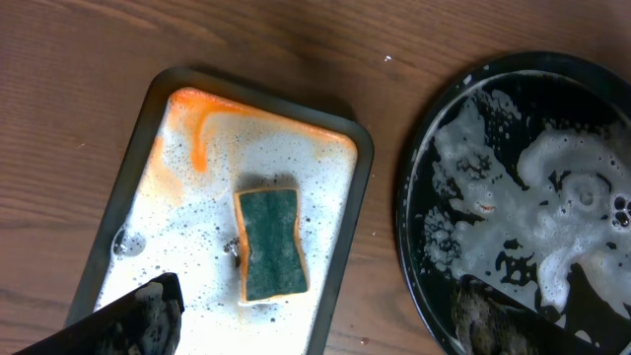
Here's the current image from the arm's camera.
**Compute the left/right, up/down and forward/back components of the move to the black tray located at column 178, row 78, in the hand frame. [centimetres] Reply in plain English.**
Approximately 11.6 cm to the left, 3.0 cm up and 20.7 cm forward.

**By how much should the gripper move forward to bring its tips level with the foamy metal tray located at column 301, row 156 (centimetres)? Tell me briefly.**
Around 20.4 cm to go.

**if the hand moves 23 cm straight ahead, does it still fall short of the sponge located at column 266, row 206**
no

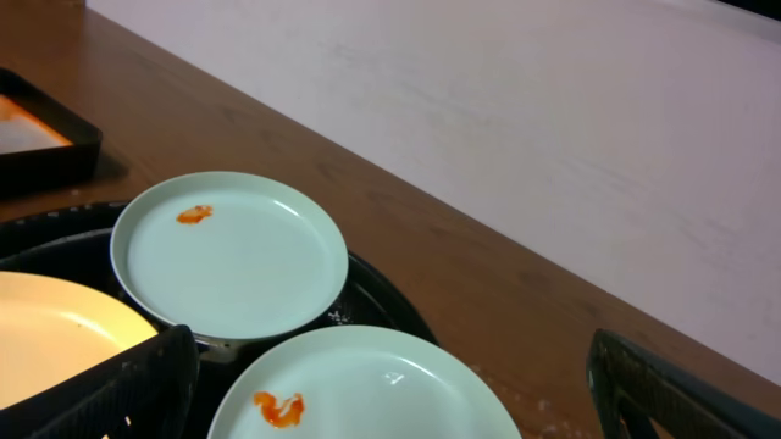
**By how much should the gripper move forward to bring its tips level with the black tray located at column 55, row 242 (centimetres)? Tell me briefly.**
Around 19.0 cm to go.

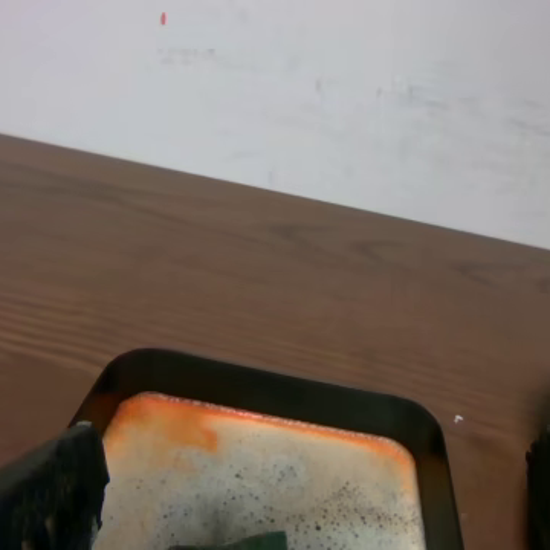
**By how much should the gripper move forward to bring its tips level with the black tray located at column 170, row 373 (centimetres)? Tell me briefly.**
Around 16.5 cm to go.

